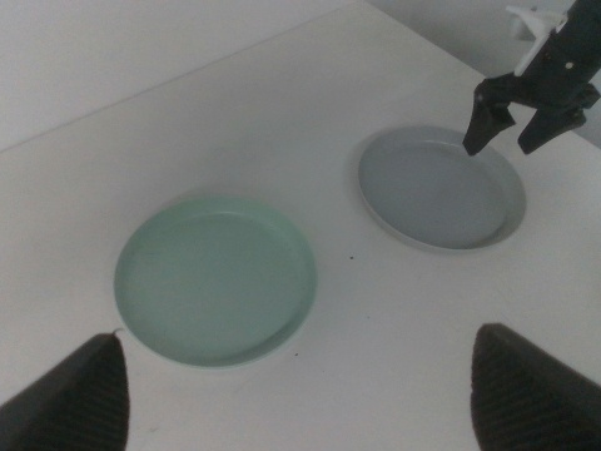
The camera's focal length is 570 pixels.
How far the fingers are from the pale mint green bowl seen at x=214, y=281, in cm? Approx. 44.2cm
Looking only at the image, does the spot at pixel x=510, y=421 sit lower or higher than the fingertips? Lower
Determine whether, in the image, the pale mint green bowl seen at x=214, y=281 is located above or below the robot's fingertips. Above
